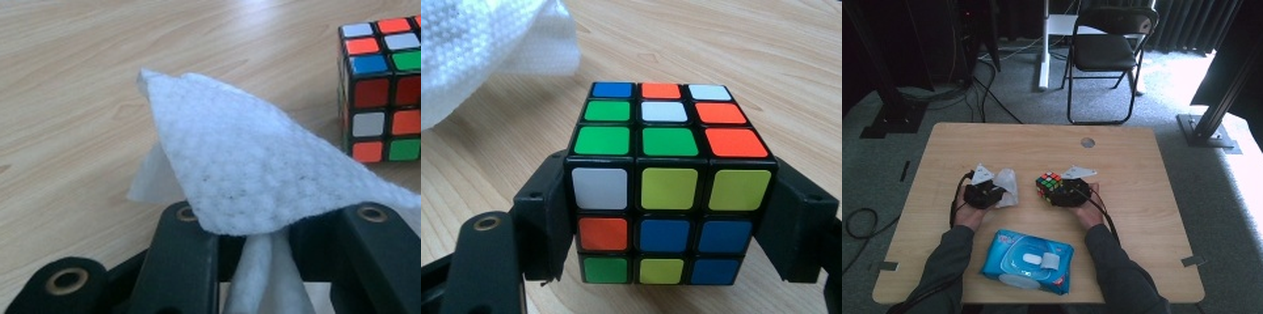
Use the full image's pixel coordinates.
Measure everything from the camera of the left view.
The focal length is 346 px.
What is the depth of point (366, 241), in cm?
6.5
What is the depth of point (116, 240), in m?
0.165
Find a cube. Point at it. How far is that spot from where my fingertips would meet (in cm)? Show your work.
Where the fingertips would meet: pixel (258, 172), depth ≈ 11.4 cm
Cube: pixel (401, 91), depth ≈ 15.4 cm
Ahead = object depth - fingertip depth = 15.4 - 11.4 = 4.0 cm
Right of the fingertips ≈ 6.8 cm
Down from the fingertips ≈ -3.4 cm
Straight-line distance = √(ahead² + right² + down²) = √(4.0² + 6.8² + (-3.4)²) = 8.6 cm
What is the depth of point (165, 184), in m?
0.172
